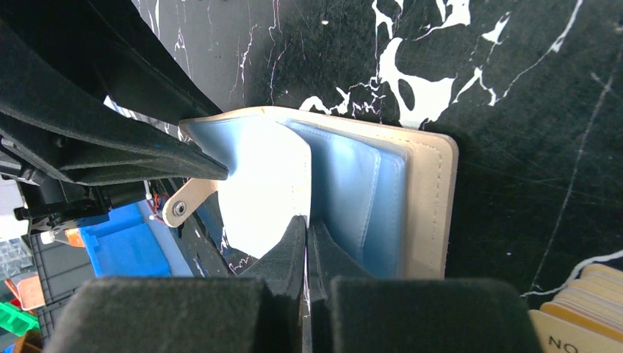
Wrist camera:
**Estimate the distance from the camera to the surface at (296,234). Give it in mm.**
115 millimeters

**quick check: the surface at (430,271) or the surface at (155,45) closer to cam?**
The surface at (430,271)

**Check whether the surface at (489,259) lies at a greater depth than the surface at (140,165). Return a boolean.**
False

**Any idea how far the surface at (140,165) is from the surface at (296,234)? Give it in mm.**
110 millimeters

